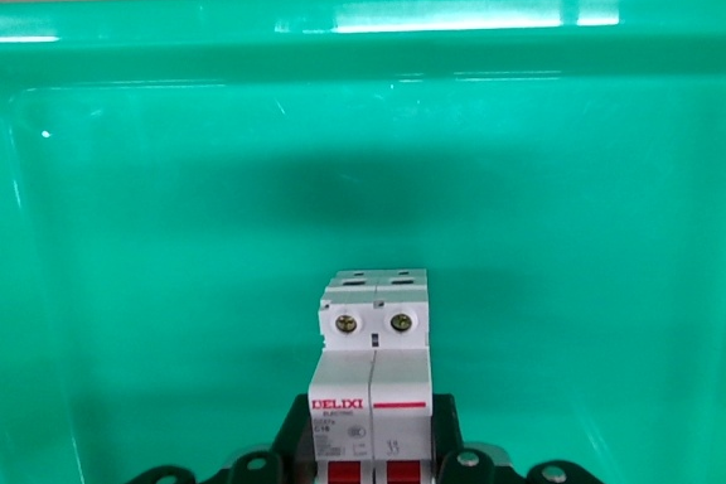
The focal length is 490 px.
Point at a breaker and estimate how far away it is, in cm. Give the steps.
Location: (371, 385)
Edge pixels: (309, 400), (431, 399)
Apparent span = √((431 − 309)² + (400 − 399)²) = 122 px
True span ≈ 3.5 cm
Depth = focal length × true span ÷ apparent span = 490 × 3.5 ÷ 122 = 14.1 cm
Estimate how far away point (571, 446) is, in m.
0.217
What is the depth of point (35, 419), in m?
0.204
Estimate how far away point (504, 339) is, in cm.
20.4
